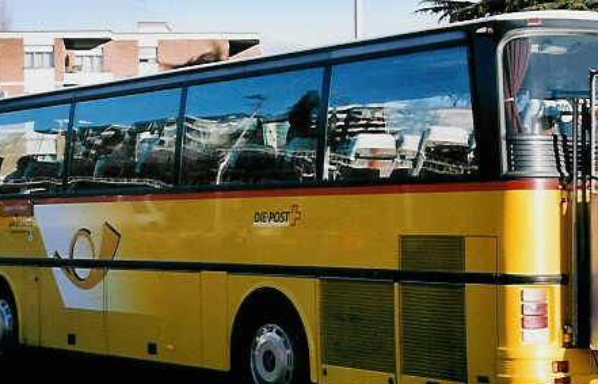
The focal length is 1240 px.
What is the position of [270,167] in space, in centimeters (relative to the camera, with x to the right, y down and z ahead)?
(-25, -21, 1090)

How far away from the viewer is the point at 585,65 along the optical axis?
9.42 meters

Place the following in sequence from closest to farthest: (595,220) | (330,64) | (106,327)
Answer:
(595,220) → (330,64) → (106,327)

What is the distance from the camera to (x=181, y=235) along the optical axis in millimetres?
11983

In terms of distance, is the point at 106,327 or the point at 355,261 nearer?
the point at 355,261

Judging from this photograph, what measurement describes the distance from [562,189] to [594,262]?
57cm

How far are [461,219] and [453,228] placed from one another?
0.11 m

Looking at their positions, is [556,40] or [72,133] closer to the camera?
[556,40]

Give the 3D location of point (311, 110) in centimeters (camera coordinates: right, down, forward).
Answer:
(10, -69, 1051)

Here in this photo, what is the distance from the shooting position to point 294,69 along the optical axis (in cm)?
1080

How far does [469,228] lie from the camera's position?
9027 millimetres

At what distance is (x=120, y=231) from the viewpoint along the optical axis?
12.9 meters

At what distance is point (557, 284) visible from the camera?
8891 millimetres

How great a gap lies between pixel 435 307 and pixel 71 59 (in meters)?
73.0

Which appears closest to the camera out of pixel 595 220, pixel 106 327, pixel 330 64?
pixel 595 220

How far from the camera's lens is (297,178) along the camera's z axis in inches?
416

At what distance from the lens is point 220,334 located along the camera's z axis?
11522 millimetres

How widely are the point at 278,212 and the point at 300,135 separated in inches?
27.8

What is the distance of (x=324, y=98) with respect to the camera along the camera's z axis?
34.1ft

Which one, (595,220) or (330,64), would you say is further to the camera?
(330,64)

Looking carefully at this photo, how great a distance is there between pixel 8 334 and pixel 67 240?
1.86m

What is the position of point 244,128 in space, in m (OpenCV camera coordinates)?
(-0.49, -0.58, 11.25)

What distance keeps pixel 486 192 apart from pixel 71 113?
246 inches
